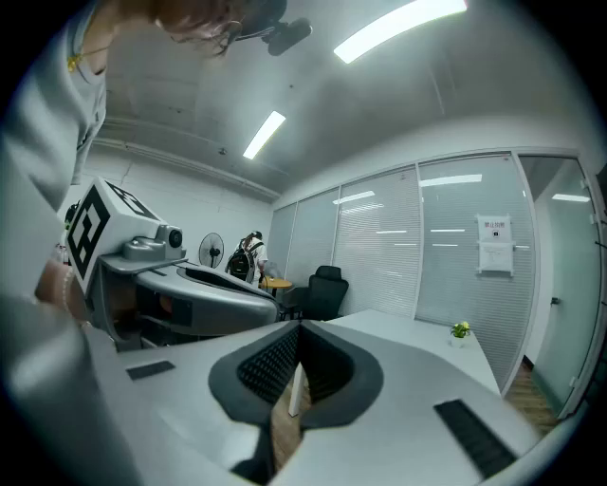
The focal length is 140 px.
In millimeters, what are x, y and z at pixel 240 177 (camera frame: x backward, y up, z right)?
(-2890, 1543, -1410)

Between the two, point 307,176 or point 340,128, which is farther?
point 307,176

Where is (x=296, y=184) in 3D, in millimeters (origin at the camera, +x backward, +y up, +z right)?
(-3026, 1375, -152)

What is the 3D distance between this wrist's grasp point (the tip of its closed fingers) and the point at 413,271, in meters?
1.47

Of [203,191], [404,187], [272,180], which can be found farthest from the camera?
[272,180]

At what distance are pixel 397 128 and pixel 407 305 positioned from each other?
85.62 inches

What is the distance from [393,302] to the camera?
1.22 m

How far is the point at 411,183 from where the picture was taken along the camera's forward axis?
125.5 centimetres

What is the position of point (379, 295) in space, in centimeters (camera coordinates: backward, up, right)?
(-133.5, -50.6, 79.0)

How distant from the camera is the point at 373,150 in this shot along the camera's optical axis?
1.67m

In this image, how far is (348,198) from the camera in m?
1.89

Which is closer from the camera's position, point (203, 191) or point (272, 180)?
point (203, 191)

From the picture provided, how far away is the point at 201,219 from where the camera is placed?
110.27 inches

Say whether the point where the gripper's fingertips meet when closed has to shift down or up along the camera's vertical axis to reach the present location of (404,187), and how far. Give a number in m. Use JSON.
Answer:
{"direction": "up", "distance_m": 0.700}

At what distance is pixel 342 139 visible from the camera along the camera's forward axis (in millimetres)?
2134

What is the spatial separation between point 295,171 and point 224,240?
91.75 inches

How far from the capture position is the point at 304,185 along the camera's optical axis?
2.77 meters

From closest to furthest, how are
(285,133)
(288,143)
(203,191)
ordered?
(285,133) < (288,143) < (203,191)

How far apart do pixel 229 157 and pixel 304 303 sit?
3.53m

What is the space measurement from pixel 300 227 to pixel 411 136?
7.192 feet

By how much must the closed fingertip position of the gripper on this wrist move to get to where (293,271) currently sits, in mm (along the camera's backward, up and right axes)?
(-2417, -382, -166)

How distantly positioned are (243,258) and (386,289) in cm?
152.0

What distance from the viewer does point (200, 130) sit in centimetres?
205.8

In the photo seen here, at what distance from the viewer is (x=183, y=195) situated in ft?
8.38

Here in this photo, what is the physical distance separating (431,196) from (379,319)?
1.26m

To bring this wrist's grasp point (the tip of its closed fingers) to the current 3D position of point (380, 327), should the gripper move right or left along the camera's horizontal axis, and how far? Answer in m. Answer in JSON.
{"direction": "right", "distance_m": 0.556}

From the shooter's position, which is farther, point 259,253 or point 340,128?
point 340,128
